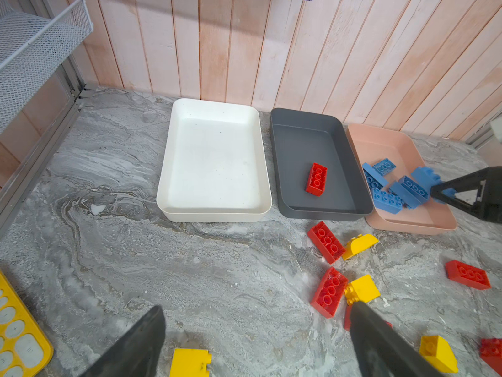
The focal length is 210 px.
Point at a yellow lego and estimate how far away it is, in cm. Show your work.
Pixel: (189, 362)
Endpoints: (172, 362), (208, 364)
Size in the image = √((208 - 172)² + (364 - 362)²) = 36 px
Real size ≈ 4.1 cm
Distance from the camera = focal length · real size / size in the image = 210 · 4.1 / 36 = 23.9 cm
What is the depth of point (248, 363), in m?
0.275
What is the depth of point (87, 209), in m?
0.337
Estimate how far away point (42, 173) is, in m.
0.355
